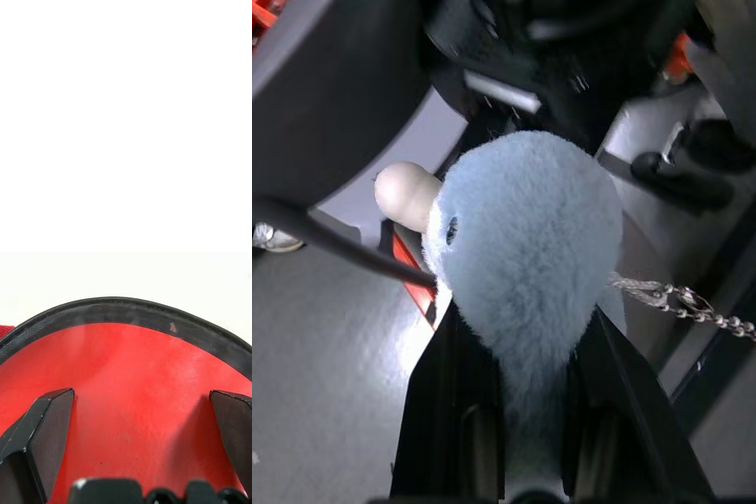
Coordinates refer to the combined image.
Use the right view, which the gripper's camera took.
> Guess how far the plush toy at (524, 253) is from the lens.
6.9 centimeters
> Guess how far the spot at (548, 172) is from the lens.
7.0 centimeters
> Guess how far the spot at (338, 371) is from the lens.
80.1 centimeters
> Guess how far the spot at (651, 399) is from the lens.
6.6 centimeters
